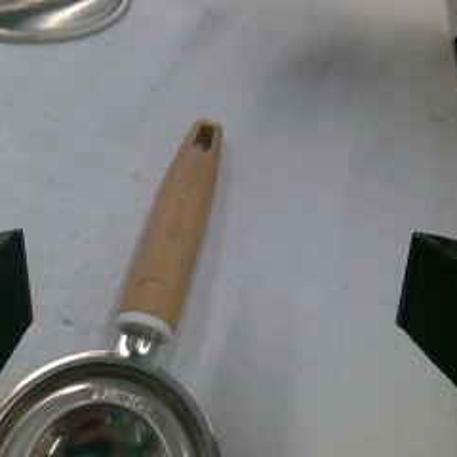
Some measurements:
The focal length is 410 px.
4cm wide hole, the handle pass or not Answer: Yep.
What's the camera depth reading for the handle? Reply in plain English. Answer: I'd estimate 16.7cm.
